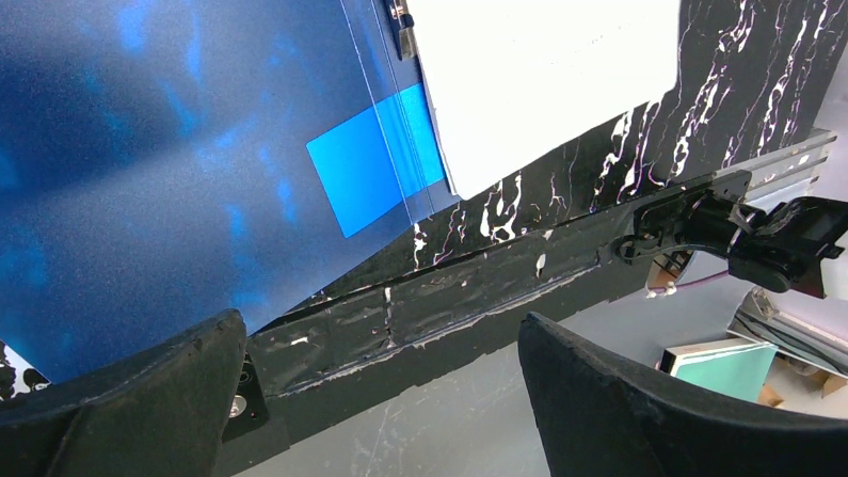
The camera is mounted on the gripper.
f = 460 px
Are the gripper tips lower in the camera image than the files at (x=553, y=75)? Yep.
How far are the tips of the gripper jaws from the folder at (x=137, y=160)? The distance separating the folder at (x=137, y=160) from the fingertips is 17.2 cm.
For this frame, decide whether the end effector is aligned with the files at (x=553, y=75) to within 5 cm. nope
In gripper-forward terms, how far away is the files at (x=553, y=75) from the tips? Along the gripper's pointing direction, the files at (x=553, y=75) lies ahead of the fingertips by 24.2 cm.
